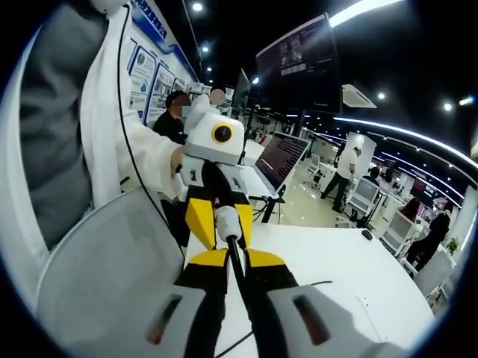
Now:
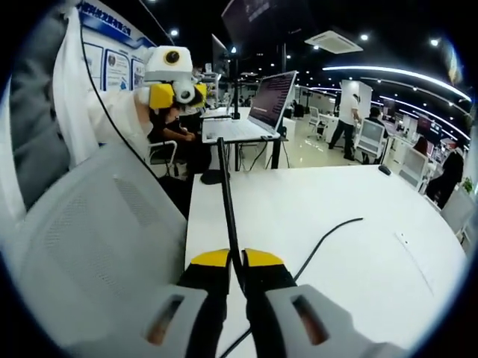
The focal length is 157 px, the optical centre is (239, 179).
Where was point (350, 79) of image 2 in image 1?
[357, 132]
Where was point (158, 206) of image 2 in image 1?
[165, 245]
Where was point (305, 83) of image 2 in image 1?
[313, 127]
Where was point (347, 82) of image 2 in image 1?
[354, 135]
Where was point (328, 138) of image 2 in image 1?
[323, 187]
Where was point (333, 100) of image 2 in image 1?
[336, 149]
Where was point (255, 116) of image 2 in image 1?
[261, 169]
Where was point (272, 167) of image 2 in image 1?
[263, 221]
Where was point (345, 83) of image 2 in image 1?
[351, 135]
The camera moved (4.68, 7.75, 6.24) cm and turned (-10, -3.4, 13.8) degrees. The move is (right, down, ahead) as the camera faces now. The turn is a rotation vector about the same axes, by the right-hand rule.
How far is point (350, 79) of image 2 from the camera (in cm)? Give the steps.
In image 1: (357, 132)
Lens distortion: too large to triangulate
Depth ≈ 383.6 cm
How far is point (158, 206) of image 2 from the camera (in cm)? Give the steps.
In image 1: (165, 245)
Lens distortion: too large to triangulate
Depth ≈ 29.1 cm
